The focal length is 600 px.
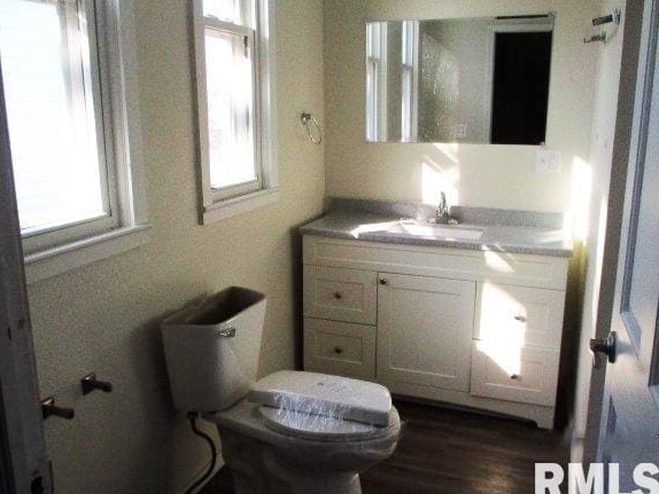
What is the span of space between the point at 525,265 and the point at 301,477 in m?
1.31

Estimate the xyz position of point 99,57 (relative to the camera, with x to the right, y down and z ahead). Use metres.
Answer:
(-0.65, -0.53, 1.71)

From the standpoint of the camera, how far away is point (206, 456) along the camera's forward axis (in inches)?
92.0

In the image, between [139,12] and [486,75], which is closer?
[139,12]

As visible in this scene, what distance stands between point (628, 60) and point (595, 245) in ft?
2.31

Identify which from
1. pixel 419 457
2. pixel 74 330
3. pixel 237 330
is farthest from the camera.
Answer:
pixel 419 457

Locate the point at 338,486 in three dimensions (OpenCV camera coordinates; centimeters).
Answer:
(3, 76, 190)

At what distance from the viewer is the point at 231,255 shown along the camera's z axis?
2417mm

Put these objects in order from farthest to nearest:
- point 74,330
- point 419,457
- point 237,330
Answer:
point 419,457 > point 237,330 > point 74,330

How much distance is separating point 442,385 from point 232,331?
1.26 metres

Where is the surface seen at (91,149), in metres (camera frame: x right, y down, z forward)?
(-0.68, -0.28, 1.75)

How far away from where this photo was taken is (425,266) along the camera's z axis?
2.73m

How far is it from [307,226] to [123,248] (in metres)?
1.25

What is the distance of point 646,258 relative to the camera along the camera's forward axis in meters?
1.01

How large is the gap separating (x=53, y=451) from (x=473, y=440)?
1.73 meters

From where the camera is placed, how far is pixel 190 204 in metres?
2.11

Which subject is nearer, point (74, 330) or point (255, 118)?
point (74, 330)

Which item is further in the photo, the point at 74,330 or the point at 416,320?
the point at 416,320

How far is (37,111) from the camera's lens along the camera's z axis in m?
1.58

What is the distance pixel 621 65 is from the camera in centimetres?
170

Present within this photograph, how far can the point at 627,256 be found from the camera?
1158 millimetres

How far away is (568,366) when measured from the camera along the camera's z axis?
2.87 meters

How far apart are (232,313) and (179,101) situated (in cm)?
80
